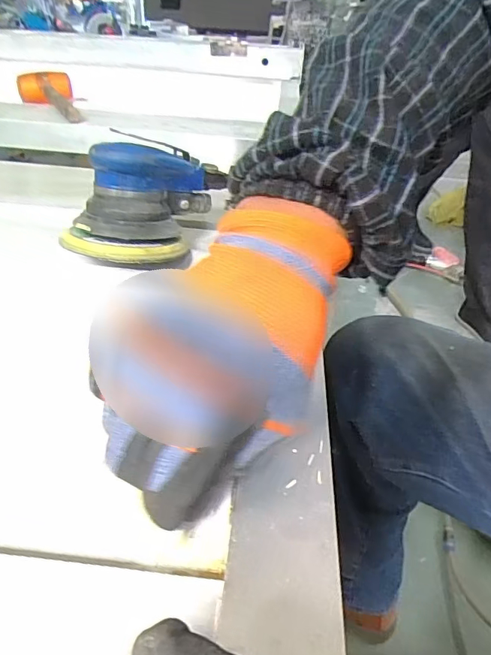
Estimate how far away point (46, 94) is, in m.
0.893
